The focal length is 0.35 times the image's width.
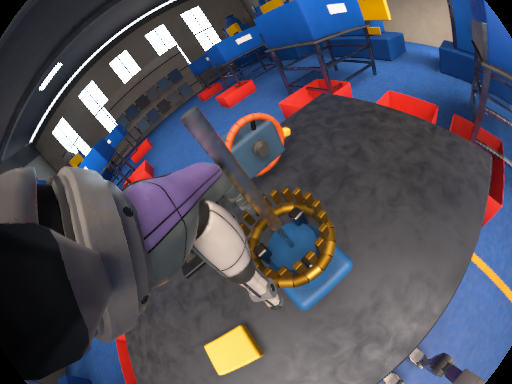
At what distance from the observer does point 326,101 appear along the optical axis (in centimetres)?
81.8

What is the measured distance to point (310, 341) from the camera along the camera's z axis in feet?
0.949

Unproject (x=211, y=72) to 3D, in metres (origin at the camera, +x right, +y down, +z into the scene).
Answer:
(-2.525, -6.781, 8.449)

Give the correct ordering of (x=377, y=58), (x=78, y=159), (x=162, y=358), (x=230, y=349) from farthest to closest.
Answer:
(x=78, y=159) → (x=377, y=58) → (x=162, y=358) → (x=230, y=349)

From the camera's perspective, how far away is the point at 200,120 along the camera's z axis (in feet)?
0.374

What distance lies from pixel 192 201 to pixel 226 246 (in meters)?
0.030

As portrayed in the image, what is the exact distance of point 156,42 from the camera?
5917mm

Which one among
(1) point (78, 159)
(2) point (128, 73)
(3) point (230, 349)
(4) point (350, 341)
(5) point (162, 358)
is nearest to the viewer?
(4) point (350, 341)

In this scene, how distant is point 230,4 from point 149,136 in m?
9.135

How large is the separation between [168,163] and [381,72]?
4656 millimetres

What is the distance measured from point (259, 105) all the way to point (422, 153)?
10.491ft

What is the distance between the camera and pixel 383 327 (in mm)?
234

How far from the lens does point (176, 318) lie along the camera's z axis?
456 millimetres

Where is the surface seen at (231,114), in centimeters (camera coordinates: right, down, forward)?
(-51.4, -162.5, 351.5)

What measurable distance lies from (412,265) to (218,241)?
1.465 feet

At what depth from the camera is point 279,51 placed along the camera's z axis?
4.854m

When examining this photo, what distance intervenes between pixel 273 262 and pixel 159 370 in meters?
0.621

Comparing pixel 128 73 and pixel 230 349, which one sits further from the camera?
pixel 128 73

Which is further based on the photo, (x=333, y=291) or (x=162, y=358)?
(x=162, y=358)

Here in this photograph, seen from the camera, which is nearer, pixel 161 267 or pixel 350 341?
pixel 161 267

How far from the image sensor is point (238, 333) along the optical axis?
340 mm

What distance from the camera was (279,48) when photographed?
6.226 feet

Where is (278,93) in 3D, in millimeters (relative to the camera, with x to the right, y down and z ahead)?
(447, -1955, 3190)
